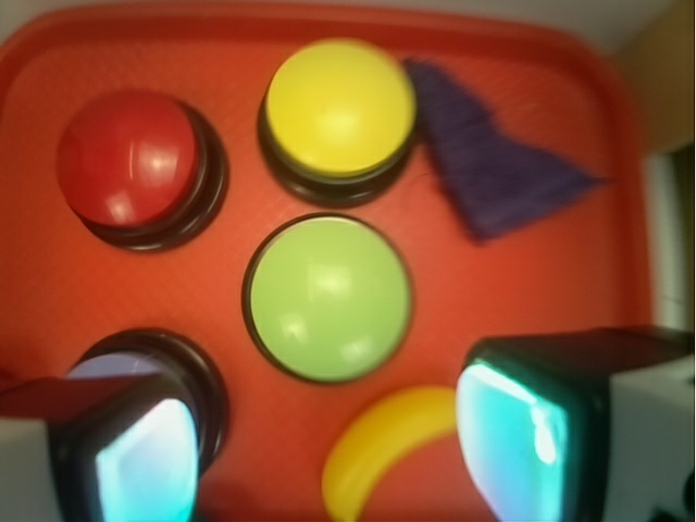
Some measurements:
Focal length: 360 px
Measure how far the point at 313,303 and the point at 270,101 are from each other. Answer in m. 0.099 m
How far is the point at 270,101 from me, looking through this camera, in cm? 17.0 cm
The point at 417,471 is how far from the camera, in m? 0.187 m
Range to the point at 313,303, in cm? 16.1 cm
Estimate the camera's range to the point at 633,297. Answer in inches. 7.7 in
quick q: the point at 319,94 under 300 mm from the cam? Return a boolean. true
